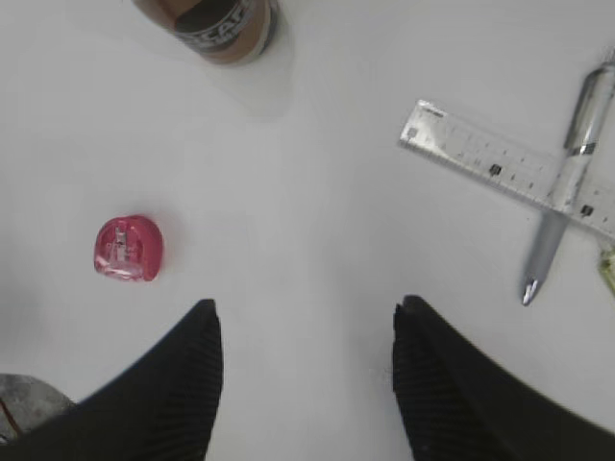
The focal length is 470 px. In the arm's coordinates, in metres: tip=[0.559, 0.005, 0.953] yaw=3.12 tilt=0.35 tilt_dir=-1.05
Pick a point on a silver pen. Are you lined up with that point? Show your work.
Silver pen: at (566, 183)
Where the gripper would land: (350, 220)
Offset right in the picture ≈ 0.113 m
Offset up in the picture ≈ 0.024 m
Picture right, in the arm's axes = (cos(yaw), sin(yaw)) = (cos(3.12), sin(3.12)) = (-1.000, 0.022)
Picture up, in the arm's axes = (-sin(yaw), cos(yaw)) = (-0.022, -1.000)
Move = offset right * picture right + offset up * picture up = 0.113 * (-1.000, 0.022) + 0.024 * (-0.022, -1.000) = (-0.114, -0.022) m
Target = tip + move = (0.559, 0.005) + (-0.114, -0.022) = (0.445, -0.017) m
Distance to move = sqrt((-0.114)^2 + (-0.022)^2) = 0.116 m
Lined up (within 0.02 m)? 0.116 >= 0.02, so no
